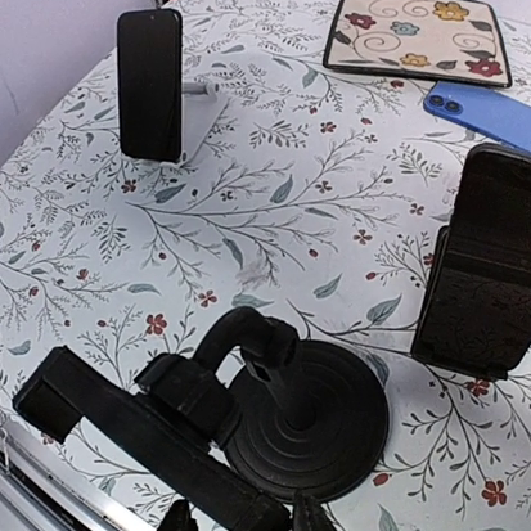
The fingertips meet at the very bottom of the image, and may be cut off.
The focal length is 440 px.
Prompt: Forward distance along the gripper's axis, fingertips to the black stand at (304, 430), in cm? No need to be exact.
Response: 14

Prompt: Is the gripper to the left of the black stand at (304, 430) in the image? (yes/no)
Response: yes

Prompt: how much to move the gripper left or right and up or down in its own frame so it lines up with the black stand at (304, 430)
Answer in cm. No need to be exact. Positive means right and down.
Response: 4, 11

